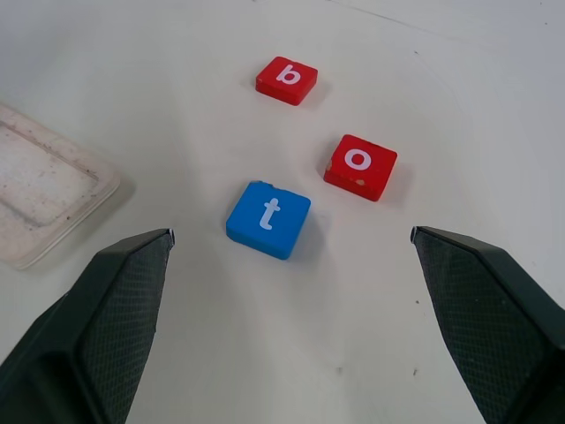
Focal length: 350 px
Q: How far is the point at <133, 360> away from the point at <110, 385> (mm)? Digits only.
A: 10
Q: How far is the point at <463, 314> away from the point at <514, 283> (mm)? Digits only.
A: 15
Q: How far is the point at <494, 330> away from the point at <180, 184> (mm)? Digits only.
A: 145
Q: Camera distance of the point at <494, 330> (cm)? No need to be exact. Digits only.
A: 7
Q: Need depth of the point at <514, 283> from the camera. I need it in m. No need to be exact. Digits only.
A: 0.07
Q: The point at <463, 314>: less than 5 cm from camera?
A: No
